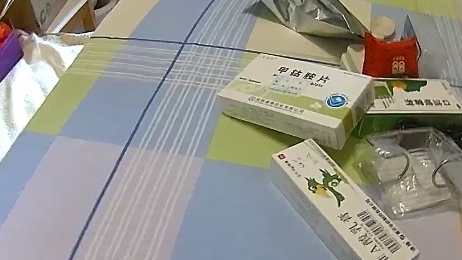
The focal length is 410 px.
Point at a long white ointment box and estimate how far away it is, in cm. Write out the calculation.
Position in the image: (342, 217)
Edges: (316, 235), (364, 192)
Apparent size = sqrt((364 - 316)^2 + (235 - 192)^2) = 64 px
Physical size ≈ 4.6 cm
Depth = focal length * physical size / apparent size = 410 * 4.6 / 64 = 29.5 cm
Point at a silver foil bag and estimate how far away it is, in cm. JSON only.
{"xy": [307, 6], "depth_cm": 45.3}
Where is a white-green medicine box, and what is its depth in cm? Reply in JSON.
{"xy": [296, 99], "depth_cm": 33.6}
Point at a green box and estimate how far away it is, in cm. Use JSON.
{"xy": [414, 104], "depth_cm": 36.3}
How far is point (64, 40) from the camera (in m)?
0.944
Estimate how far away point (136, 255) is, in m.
0.277
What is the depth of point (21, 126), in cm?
74.5
